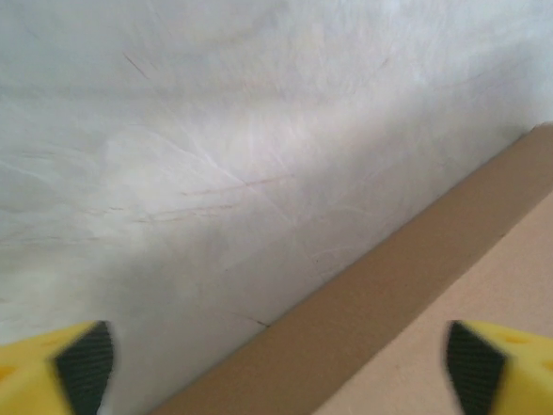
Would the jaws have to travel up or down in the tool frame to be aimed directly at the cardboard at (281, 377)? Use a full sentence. For pointing at the cardboard at (281, 377), the required vertical shift in the gripper's frame is down.
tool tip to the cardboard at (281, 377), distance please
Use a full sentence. Distance from the claw tips to the cardboard at (281, 377) is estimated at 1.1 inches.
